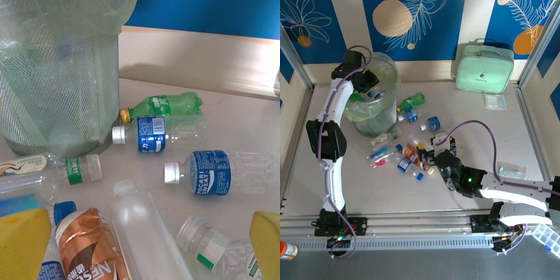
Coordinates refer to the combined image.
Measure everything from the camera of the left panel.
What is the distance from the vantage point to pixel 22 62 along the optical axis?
0.259 m

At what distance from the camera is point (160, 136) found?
372mm

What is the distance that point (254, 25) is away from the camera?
47.6 cm

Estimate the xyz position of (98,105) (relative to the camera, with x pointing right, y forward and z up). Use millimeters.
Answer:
(-64, 355, 53)

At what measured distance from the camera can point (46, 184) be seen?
31.7 cm

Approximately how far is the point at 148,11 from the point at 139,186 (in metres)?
0.413

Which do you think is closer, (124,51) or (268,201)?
(268,201)

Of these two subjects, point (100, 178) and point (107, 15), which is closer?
point (107, 15)

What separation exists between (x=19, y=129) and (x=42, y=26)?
15.9 cm

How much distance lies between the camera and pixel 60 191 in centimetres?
35.2

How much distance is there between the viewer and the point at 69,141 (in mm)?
359

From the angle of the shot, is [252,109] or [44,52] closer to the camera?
[44,52]

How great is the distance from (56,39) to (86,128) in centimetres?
14.1

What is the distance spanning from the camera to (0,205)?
11.37 inches

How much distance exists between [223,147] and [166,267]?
0.855ft

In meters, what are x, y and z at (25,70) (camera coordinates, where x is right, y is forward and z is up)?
(-0.133, 0.268, 0.080)

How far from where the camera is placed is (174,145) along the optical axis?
0.386m
